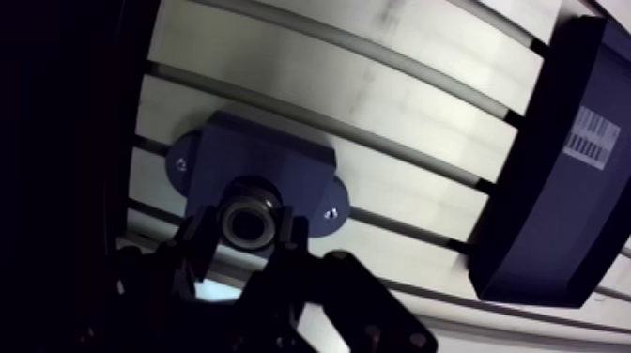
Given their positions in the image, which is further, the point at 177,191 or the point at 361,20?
the point at 177,191

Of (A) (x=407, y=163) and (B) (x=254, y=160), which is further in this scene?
(A) (x=407, y=163)

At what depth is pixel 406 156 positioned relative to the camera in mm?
222

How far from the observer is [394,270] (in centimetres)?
25.7

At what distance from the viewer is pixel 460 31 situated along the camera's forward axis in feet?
0.585

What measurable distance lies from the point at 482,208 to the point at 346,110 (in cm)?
11.9

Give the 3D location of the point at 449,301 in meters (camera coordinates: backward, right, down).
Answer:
(-0.276, 0.115, 0.097)

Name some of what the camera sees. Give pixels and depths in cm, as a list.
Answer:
- shallow black rectangular tray (512,221): 21.1 cm
- white printed label (592,136): 19.5 cm

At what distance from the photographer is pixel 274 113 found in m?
0.209

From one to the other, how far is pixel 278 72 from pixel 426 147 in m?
0.099

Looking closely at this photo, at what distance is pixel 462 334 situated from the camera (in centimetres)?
28.2

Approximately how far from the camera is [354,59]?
0.190 metres

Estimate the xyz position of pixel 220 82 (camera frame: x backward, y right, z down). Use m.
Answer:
(-0.203, -0.054, -0.062)

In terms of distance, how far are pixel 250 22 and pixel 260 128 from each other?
0.200 ft

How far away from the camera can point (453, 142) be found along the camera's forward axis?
8.27 inches

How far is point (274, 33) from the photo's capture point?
0.183 m

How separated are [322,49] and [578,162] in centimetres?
19.5

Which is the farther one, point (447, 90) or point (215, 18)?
point (447, 90)
